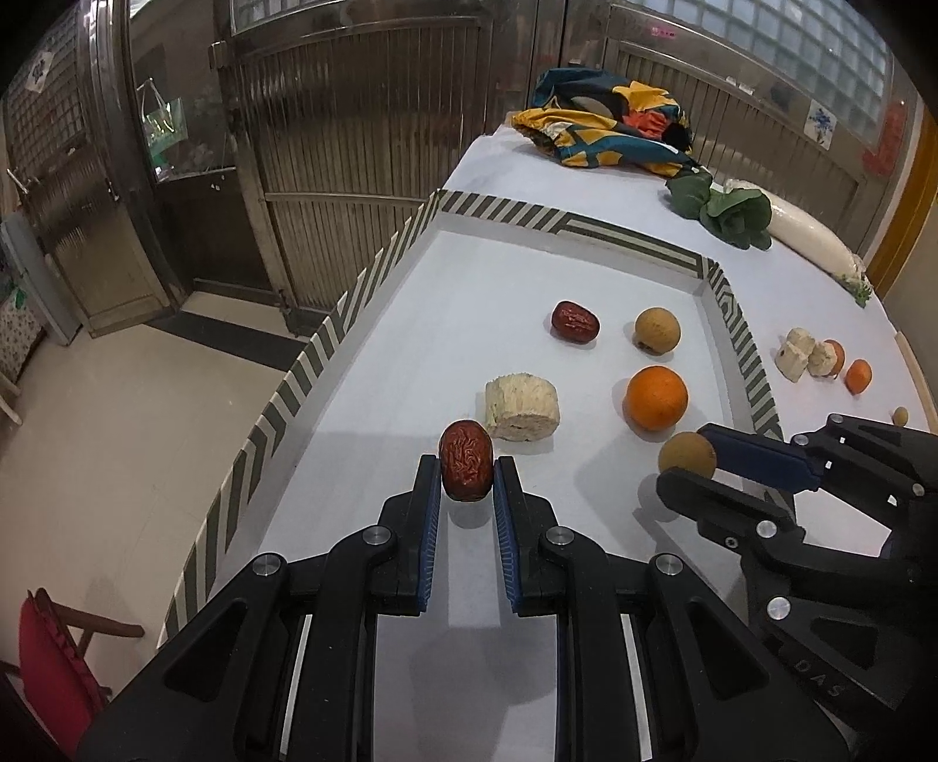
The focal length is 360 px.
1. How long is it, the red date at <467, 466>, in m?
0.029 meters
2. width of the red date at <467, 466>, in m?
0.017 meters
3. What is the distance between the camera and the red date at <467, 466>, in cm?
11.5 centimeters
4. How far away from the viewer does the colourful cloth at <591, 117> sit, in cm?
36.9 centimeters
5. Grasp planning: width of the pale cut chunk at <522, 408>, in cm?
2.9 centimeters
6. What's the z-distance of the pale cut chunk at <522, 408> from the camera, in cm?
13.7 centimeters
